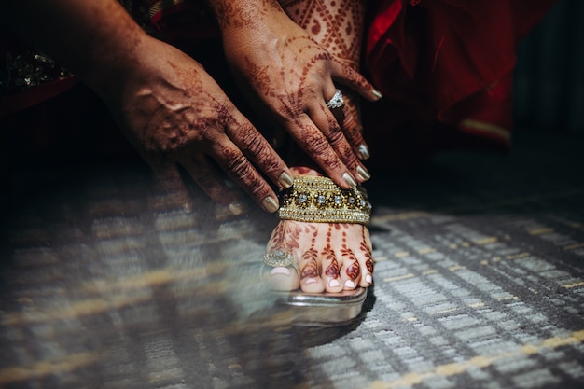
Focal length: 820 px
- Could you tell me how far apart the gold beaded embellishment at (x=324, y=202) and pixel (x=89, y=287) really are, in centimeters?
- Somewhere around 21.6 centimetres.
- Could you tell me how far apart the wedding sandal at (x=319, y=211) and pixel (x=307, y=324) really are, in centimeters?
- Somewhere around 11.6 centimetres.
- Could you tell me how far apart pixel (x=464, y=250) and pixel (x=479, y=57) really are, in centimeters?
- Somewhere around 19.6 centimetres.
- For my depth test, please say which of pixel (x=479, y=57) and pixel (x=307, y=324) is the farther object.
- Pixel (x=479, y=57) sits farther back.
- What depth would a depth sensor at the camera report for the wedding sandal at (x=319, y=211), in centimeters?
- 71.8 centimetres from the camera.
